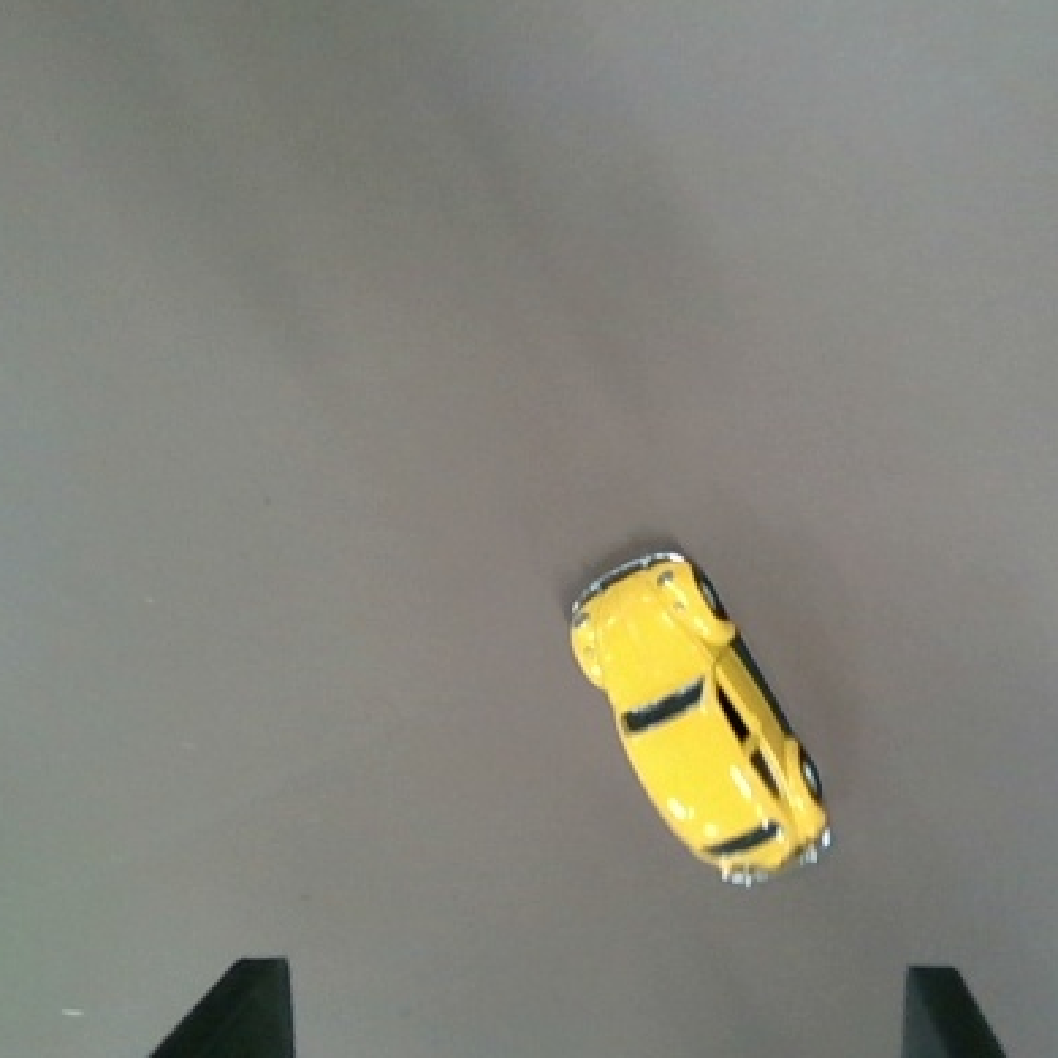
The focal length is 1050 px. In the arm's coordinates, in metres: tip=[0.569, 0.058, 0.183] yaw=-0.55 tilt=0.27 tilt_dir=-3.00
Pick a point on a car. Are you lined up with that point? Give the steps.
Car: at (698, 722)
Where the gripper would land: (756, 633)
Offset right in the picture ≈ -0.013 m
Offset up in the picture ≈ -0.017 m
Picture right, in the arm's axes = (cos(yaw), sin(yaw)) = (cos(-0.55), sin(-0.55)) = (0.853, -0.523)
Picture up, in the arm's axes = (-sin(yaw), cos(yaw)) = (0.523, 0.853)
Move = offset right * picture right + offset up * picture up = -0.013 * (0.853, -0.523) + (-0.017) * (0.523, 0.853) = (-0.020, -0.008) m
New position = tip + move = (0.569, 0.058) + (-0.020, -0.008) = (0.549, 0.050) m
Distance to move = sqrt((-0.020)^2 + (-0.008)^2) = 0.022 m
Lined up (within 0.02 m)? 0.022 >= 0.02, so no
